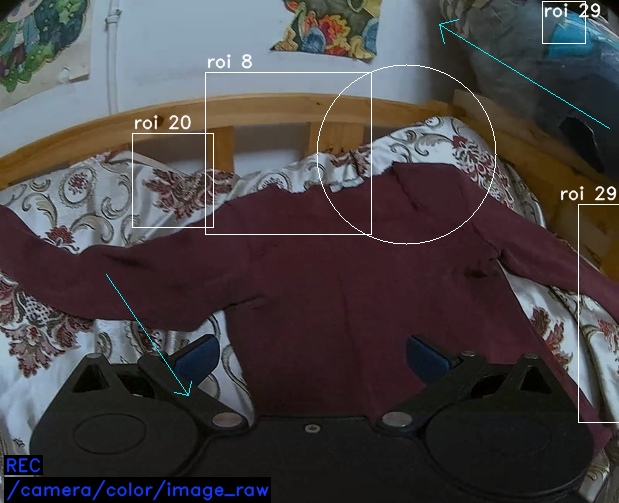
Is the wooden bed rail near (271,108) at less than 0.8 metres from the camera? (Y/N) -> Y.
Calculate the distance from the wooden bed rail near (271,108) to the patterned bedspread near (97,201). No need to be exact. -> 0.32 metres.
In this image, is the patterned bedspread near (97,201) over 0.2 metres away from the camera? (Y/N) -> Y.
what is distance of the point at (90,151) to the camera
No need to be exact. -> 0.35 metres.
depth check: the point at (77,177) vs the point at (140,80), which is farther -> The point at (140,80).
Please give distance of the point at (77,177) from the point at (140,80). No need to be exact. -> 0.21 metres.
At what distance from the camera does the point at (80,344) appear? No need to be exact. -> 0.23 metres.
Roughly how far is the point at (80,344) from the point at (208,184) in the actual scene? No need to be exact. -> 0.31 metres.
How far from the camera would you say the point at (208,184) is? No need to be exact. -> 0.43 metres.
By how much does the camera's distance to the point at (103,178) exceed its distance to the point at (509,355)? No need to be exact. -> 0.08 metres.
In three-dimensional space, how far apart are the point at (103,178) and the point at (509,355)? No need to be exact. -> 0.60 metres.
